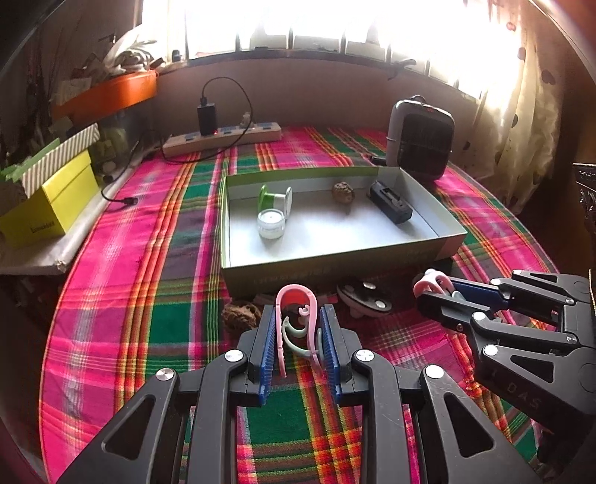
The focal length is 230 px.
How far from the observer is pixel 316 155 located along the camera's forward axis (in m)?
0.388

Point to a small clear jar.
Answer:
(272, 223)

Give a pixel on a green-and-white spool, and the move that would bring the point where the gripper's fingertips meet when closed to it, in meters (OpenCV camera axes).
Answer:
(275, 198), offset (-0.023, -0.091, 0.104)

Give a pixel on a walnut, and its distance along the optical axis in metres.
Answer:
(342,191), 0.257 metres

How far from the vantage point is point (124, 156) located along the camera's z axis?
387 mm

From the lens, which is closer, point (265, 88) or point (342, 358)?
point (342, 358)

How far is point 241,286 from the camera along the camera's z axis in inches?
6.66

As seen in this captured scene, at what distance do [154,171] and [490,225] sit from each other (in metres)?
0.601

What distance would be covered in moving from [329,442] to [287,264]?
126 millimetres

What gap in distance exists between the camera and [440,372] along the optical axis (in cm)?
6.2

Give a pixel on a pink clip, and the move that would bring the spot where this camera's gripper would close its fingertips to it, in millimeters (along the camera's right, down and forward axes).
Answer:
(296, 297), offset (-1, -11, -8)

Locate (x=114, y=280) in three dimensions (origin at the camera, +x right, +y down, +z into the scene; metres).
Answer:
(-0.187, 0.028, 0.179)

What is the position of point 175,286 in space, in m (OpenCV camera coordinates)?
(-0.108, 0.030, 0.182)

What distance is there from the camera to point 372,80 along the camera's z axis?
0.480 m

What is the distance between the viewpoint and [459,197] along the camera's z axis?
0.323 m

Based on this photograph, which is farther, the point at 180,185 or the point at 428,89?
the point at 428,89

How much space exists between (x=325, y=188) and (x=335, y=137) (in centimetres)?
27.5

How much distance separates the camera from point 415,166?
0.330 metres

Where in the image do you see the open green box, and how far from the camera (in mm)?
(316, 267), 171 mm

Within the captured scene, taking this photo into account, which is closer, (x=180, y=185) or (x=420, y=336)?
(x=420, y=336)

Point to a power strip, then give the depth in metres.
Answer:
[223, 137], 0.406 metres

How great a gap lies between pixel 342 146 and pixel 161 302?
1.415ft

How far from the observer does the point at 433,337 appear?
156 mm
